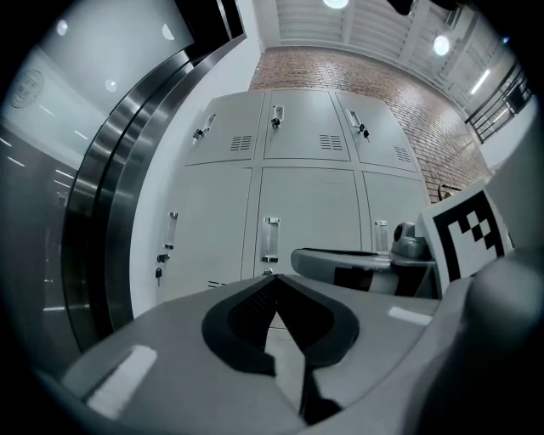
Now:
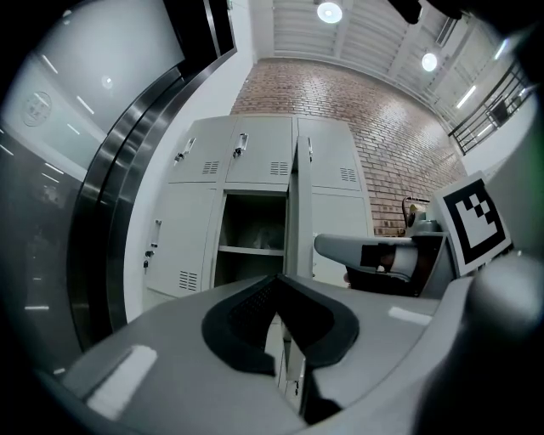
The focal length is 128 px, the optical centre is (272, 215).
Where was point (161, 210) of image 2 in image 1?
[176, 199]
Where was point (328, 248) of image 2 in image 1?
moved
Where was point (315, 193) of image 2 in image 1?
[375, 172]
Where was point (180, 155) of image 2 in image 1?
[199, 133]
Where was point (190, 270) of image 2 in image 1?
[223, 280]
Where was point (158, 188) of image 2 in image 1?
[172, 172]
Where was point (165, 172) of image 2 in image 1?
[180, 154]
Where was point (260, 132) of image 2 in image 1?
[297, 104]
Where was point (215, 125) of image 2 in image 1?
[239, 100]
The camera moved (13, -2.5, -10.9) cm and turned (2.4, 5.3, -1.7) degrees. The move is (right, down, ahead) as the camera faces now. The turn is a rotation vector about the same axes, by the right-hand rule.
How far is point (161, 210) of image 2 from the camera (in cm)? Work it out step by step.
Match in image 1: (176, 199)
Lens distortion: too large to triangulate
Depth by eye ≈ 43.8 cm
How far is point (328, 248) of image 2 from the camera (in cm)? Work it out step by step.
Match in image 1: it moved, so can't triangulate
Depth by eye ≈ 12.5 cm
